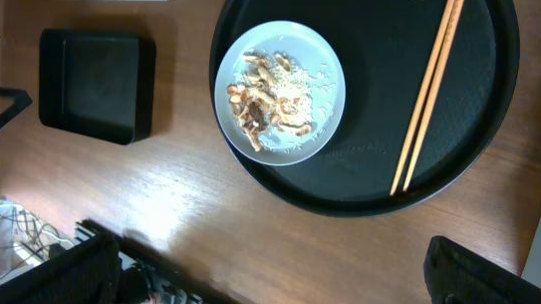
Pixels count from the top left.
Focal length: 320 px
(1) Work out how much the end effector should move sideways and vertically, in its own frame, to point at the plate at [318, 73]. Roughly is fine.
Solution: right by 6 centimetres, down by 3 centimetres
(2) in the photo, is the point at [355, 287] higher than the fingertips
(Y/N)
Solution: N
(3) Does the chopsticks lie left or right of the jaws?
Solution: right
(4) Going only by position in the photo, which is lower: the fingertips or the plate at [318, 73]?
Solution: the fingertips
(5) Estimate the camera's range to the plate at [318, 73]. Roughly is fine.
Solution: 41 centimetres
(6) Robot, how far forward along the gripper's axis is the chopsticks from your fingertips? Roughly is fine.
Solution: 28 centimetres
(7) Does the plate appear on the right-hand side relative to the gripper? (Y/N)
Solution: Y
